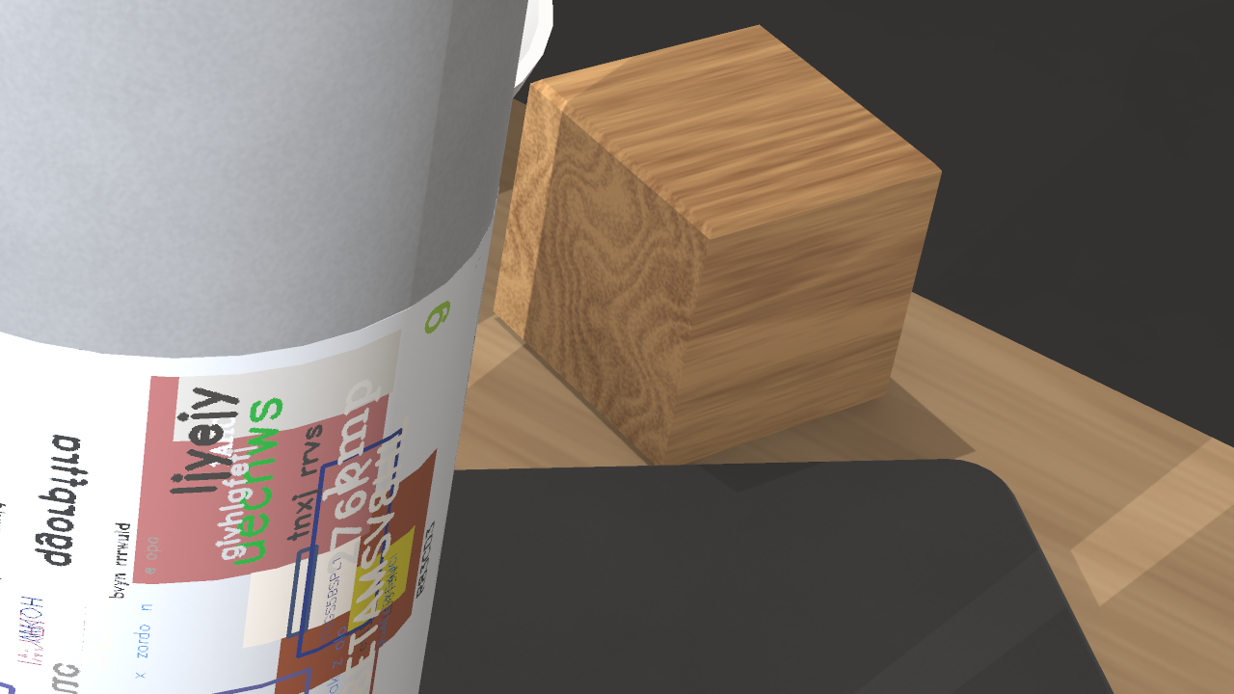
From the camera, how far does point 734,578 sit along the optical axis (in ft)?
1.94

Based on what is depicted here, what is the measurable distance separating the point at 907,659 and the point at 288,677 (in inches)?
7.56

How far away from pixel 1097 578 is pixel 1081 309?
176.1 cm

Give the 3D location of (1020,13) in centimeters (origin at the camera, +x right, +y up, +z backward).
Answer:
(33.1, 27.3, -270.4)

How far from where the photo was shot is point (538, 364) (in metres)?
0.65

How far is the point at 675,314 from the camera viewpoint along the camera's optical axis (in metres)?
0.61

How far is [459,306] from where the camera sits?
1.319 ft

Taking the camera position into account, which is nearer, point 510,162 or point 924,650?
point 924,650

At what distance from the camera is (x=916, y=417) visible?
0.65m

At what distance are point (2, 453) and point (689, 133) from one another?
256mm

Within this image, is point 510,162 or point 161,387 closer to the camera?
point 161,387

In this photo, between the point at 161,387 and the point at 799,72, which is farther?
the point at 799,72

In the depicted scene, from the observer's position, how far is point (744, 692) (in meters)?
0.57

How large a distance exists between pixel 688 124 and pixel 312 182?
260 mm

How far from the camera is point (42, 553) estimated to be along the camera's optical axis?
39.0 centimetres

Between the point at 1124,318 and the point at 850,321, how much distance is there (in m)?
1.76

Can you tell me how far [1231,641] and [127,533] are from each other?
28.3 cm

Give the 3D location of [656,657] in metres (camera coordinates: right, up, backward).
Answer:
(0.007, -0.054, -0.570)

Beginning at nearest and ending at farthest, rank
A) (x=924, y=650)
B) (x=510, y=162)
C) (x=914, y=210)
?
(x=924, y=650) < (x=914, y=210) < (x=510, y=162)

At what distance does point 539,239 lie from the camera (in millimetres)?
638

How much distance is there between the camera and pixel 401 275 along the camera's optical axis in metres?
0.38

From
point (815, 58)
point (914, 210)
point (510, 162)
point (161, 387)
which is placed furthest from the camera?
point (815, 58)

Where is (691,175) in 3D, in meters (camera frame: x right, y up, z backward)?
(0.014, 0.031, -0.606)
